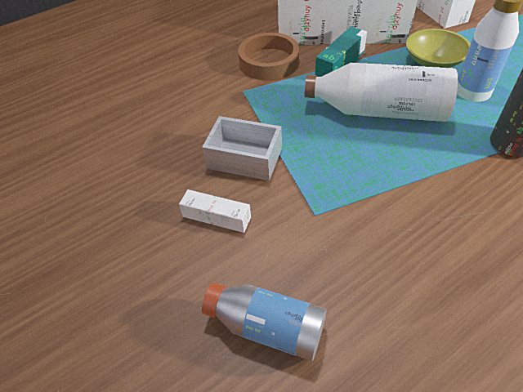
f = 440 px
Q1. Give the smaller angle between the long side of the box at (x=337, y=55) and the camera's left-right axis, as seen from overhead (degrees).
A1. 53°

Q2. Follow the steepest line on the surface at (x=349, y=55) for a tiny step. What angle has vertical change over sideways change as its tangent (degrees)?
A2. 89°

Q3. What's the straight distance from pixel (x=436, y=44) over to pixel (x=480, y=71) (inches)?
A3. 5.0 inches

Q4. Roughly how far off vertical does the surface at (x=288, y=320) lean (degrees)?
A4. 76°

